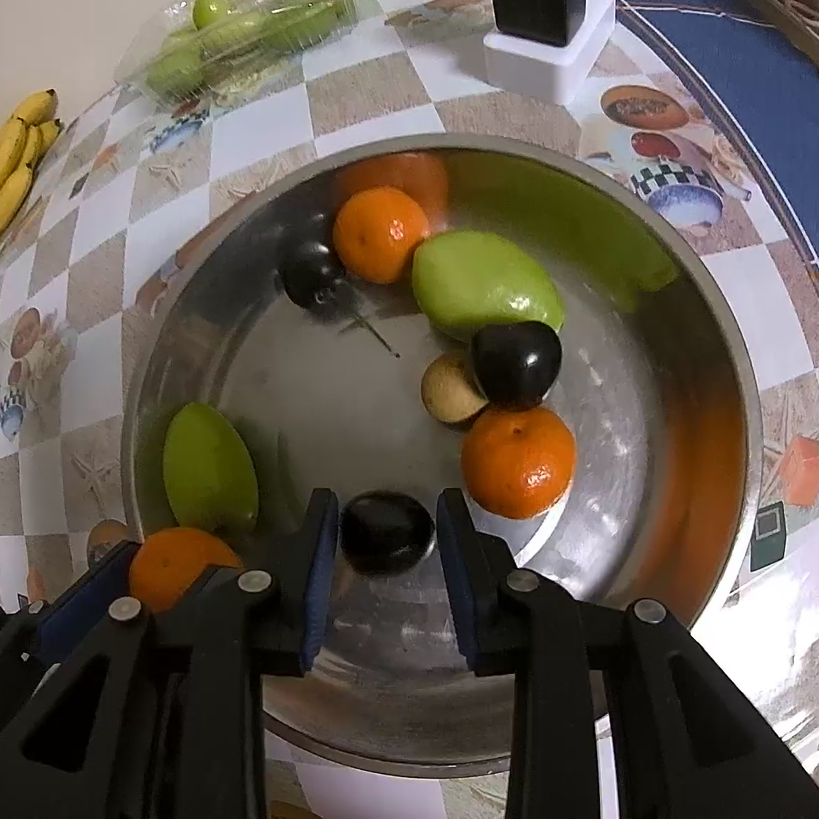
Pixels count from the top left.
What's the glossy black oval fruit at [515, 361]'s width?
1.0 in
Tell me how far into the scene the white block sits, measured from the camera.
6.2 in
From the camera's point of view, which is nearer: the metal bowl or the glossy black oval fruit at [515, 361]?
the glossy black oval fruit
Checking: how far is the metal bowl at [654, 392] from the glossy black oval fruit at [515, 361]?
2.6 in
